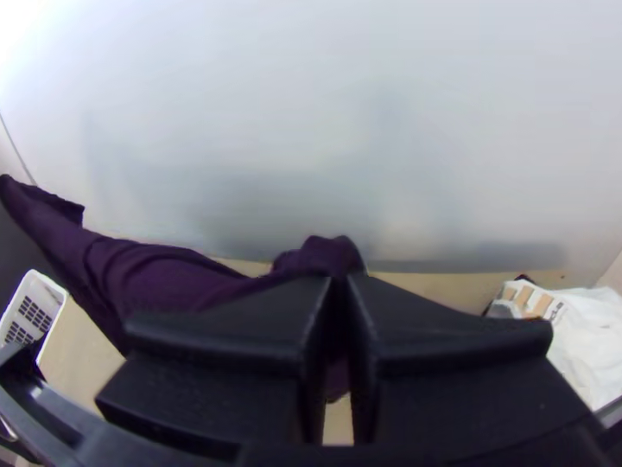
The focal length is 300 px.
How far is the surface at (470, 218) to the surface at (111, 116)? Give it in inches. Just the number.
Answer: 27.9
quick q: the surface at (497, 300) under 6.3 inches from the cam? (Y/N)
Answer: N
Which has more distance from the camera: the surface at (322, 96) or the surface at (111, 116)?
Answer: surface at (111, 116)
From the camera, how far is the surface at (373, 67)? Give it in inches. Just the number.
Answer: 13.0
Which has more distance from the camera: the surface at (269, 257) or the surface at (470, 218)?
Answer: surface at (269, 257)
Range to the surface at (193, 75)? Give it in inches. Just the number.
Answer: 14.8
Could you work out the distance between the surface at (269, 257) and the surface at (497, 300)? Give it in inches. Just the number.
Answer: 18.5
